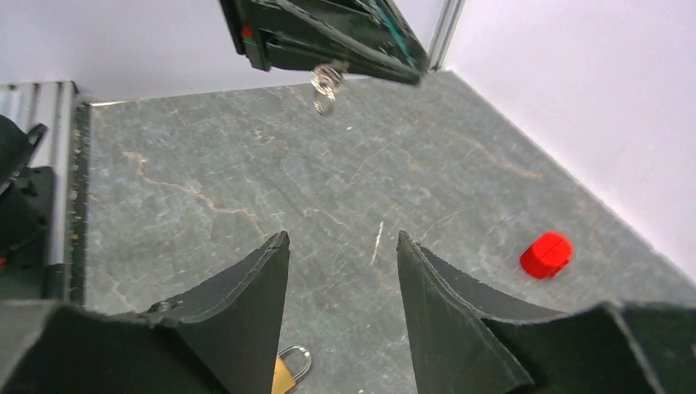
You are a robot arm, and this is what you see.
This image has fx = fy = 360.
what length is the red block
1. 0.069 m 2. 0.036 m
1

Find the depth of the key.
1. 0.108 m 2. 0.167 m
2

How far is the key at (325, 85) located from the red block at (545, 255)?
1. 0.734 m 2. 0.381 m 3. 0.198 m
2

